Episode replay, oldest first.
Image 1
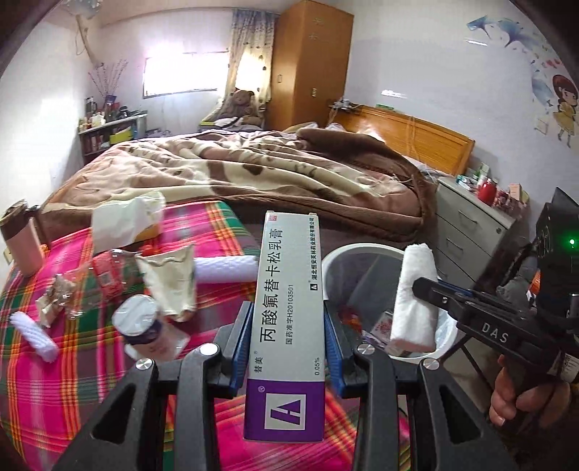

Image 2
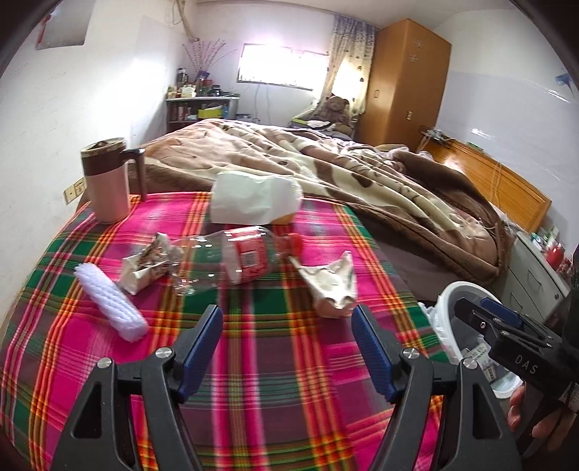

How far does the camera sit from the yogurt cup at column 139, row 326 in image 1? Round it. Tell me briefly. I'd estimate 0.15 meters.
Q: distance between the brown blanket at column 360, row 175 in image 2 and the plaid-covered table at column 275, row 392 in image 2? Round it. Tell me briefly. About 0.73 meters apart.
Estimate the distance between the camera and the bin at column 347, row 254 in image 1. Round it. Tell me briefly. Estimated at 0.37 meters.
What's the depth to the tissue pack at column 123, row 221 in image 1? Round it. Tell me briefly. Approximately 0.29 meters.
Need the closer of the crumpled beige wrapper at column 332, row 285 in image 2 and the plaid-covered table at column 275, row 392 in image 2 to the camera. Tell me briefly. That's the plaid-covered table.
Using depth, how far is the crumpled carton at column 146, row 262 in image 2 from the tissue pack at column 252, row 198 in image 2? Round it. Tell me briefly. Just about 0.18 meters.
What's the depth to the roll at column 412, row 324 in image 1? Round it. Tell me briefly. That's 0.16 meters.
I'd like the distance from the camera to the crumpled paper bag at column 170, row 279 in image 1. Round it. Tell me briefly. 0.23 meters.
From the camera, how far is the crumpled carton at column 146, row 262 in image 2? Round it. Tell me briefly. Roughly 0.23 meters from the viewpoint.
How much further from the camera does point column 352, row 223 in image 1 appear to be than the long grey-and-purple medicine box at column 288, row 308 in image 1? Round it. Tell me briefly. Point column 352, row 223 in image 1 is farther by 0.53 meters.
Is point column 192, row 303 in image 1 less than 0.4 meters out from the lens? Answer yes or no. yes
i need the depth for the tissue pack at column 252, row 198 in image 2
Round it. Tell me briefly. Approximately 0.32 meters.
